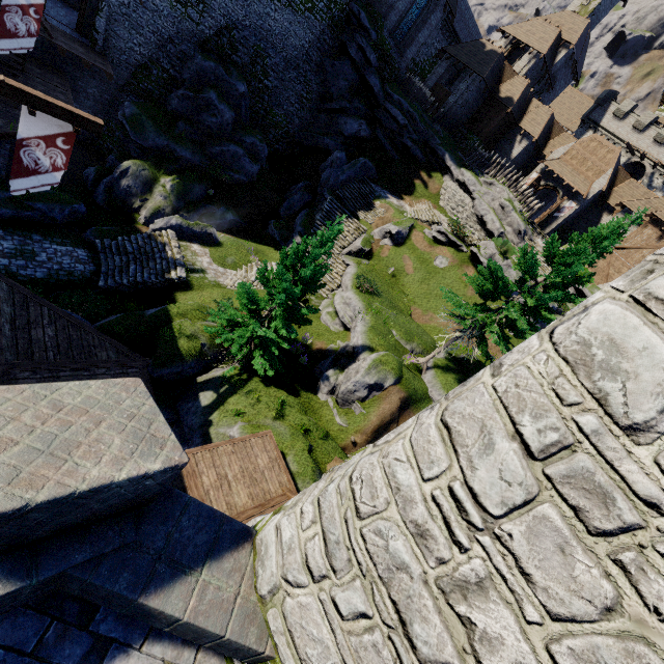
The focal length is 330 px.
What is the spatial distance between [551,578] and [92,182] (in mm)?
28523

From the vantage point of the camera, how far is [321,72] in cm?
2898

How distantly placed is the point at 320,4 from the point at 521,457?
1377 inches

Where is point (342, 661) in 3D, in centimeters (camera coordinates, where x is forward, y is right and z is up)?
(274, 9, -272)

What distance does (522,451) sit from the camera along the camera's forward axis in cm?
197

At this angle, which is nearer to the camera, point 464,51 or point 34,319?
point 34,319

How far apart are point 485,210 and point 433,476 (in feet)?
111

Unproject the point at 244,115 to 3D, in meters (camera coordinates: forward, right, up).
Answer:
(27.39, -7.23, 17.85)

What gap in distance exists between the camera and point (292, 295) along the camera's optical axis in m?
12.8

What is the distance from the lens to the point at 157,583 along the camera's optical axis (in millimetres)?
3039

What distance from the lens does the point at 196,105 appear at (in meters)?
23.9

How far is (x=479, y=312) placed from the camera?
15.6m

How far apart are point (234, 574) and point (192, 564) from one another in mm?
468

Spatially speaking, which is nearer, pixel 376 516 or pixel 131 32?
pixel 376 516

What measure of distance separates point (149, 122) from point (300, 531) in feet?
92.4

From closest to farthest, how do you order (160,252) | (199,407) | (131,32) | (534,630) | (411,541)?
(534,630), (411,541), (199,407), (160,252), (131,32)

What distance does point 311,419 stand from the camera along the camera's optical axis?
1417cm

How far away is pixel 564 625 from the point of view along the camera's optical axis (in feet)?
5.93

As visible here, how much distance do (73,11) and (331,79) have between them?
19132 mm

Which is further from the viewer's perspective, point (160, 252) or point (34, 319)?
point (160, 252)

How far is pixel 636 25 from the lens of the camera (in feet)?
242

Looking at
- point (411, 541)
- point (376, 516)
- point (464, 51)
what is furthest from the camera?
point (464, 51)

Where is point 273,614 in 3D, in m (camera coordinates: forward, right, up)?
(3.30, -0.58, -2.81)
